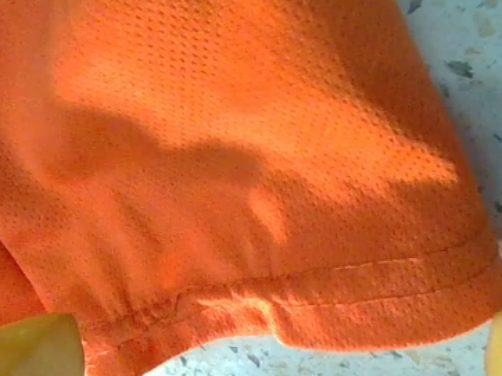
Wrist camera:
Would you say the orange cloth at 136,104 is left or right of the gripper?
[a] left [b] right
[a]

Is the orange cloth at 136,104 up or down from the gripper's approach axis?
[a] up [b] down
[a]

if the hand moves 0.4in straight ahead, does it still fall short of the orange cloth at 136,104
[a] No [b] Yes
[b]

